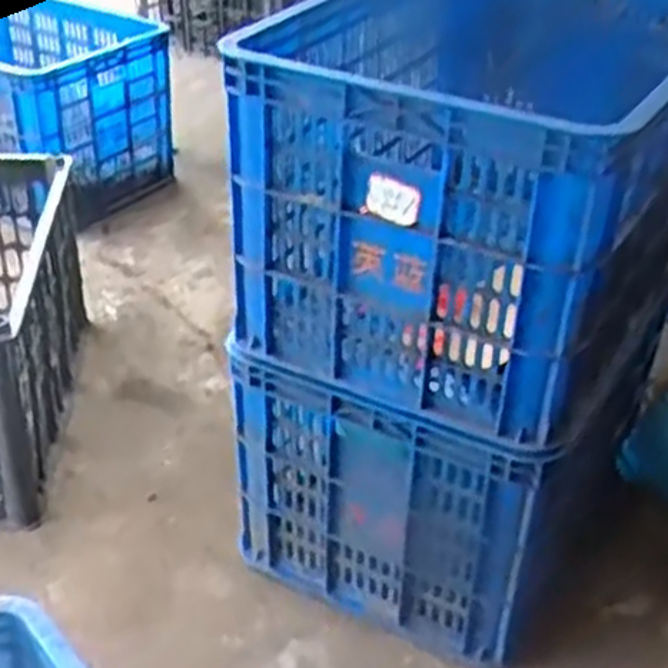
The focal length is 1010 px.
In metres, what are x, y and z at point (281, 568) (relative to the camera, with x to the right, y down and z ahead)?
(-0.064, 0.281, 1.201)

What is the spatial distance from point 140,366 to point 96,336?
187 mm

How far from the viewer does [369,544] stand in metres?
1.113

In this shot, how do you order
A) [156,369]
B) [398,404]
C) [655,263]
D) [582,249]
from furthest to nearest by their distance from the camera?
1. [156,369]
2. [655,263]
3. [398,404]
4. [582,249]

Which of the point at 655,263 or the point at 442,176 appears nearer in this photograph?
the point at 442,176

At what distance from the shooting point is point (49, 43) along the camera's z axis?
205.1 cm

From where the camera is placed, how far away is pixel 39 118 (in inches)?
69.84

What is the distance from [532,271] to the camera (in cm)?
80.5

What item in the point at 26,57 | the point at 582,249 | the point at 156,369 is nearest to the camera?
the point at 582,249

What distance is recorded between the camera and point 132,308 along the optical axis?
1.700 m

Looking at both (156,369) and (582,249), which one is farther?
(156,369)

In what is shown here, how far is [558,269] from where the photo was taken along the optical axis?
2.603 ft

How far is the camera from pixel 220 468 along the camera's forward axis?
53.35 inches

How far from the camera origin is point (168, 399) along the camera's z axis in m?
1.498

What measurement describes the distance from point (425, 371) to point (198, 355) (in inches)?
30.71

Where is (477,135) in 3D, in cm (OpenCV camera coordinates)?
(11.0, -15.2, 78.5)

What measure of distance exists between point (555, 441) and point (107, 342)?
0.790m

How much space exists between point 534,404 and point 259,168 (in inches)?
12.48

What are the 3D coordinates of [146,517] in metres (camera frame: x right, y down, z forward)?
(-0.239, 0.234, 1.282)

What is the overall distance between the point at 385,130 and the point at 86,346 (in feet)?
2.544

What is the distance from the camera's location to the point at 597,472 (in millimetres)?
1131

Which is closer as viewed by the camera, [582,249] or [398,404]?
[582,249]

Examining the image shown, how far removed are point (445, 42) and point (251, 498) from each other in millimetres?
597
